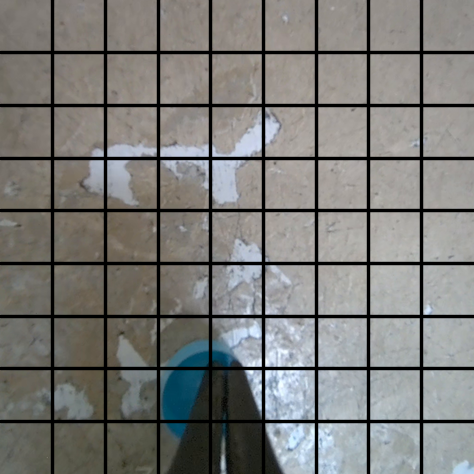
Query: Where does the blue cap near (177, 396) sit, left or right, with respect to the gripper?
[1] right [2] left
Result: 2
